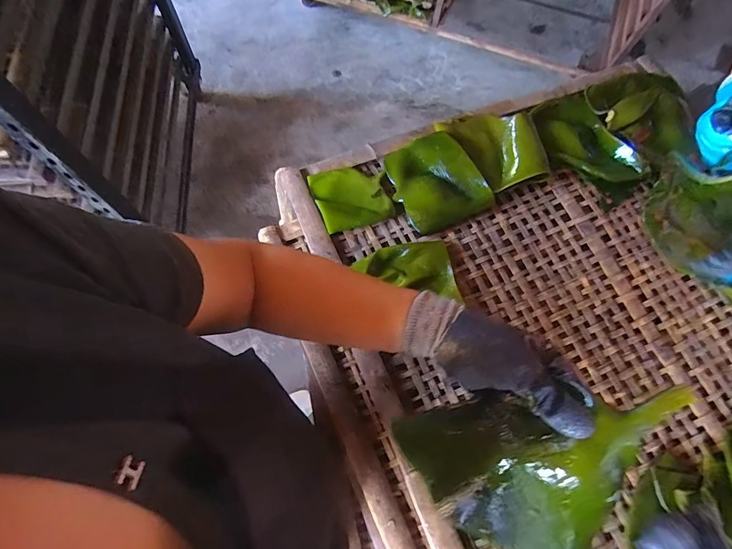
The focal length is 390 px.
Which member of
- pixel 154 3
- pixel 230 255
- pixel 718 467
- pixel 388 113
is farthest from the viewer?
pixel 388 113

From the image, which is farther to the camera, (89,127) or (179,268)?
(89,127)

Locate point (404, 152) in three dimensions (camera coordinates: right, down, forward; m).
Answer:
(0.066, -0.205, 0.655)

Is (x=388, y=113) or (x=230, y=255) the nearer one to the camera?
(x=230, y=255)

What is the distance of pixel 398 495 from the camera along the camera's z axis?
555 mm

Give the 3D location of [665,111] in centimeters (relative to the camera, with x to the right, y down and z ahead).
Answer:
(54.3, -29.6, 70.7)

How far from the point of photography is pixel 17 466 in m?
0.158

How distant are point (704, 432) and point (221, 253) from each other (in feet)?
2.145

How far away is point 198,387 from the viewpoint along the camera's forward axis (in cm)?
24.5

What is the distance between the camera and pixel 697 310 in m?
0.597

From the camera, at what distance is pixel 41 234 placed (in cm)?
19.7

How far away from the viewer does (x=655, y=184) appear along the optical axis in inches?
25.50

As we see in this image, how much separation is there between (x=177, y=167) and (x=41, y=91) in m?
0.883

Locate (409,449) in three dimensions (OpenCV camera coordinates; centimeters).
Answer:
(4.6, 18.4, 41.0)

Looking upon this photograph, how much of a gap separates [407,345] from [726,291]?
57.6 centimetres

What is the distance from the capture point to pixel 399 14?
82.94 inches

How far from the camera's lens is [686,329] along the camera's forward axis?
581mm

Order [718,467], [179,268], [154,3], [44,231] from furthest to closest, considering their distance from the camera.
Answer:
[154,3]
[718,467]
[179,268]
[44,231]

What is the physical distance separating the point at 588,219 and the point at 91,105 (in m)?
1.261

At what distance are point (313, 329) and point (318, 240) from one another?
0.252m

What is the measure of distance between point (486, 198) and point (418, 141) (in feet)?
0.488

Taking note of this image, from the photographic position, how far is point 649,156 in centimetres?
69.8

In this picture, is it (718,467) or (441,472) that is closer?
(441,472)
